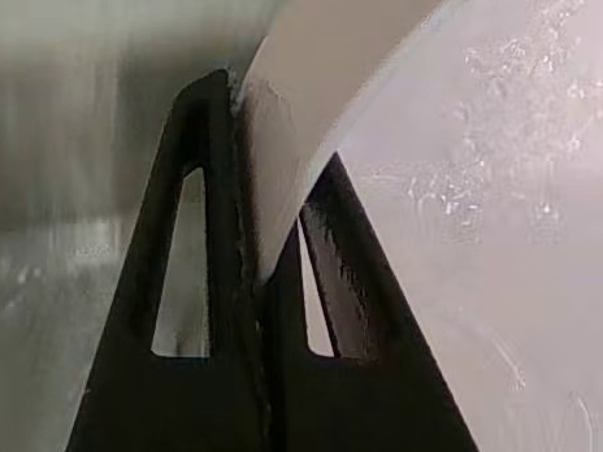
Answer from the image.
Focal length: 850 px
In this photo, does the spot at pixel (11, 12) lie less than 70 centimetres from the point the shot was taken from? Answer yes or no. yes
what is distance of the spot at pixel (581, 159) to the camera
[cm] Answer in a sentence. As far as I can tell, the spot at pixel (581, 159) is 17.0 centimetres from the camera.
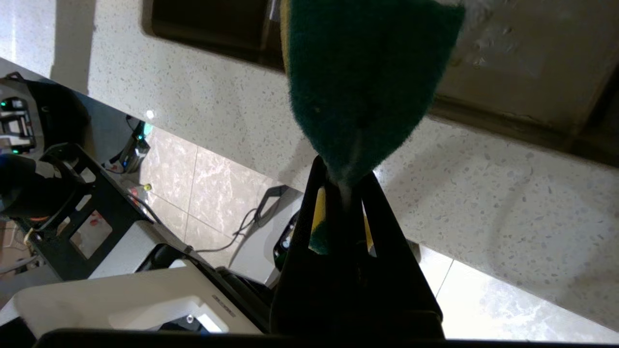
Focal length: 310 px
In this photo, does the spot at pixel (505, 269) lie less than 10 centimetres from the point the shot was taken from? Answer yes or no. no
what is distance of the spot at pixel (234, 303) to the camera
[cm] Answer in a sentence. As far as I can tell, the spot at pixel (234, 303) is 42.9 centimetres from the camera.
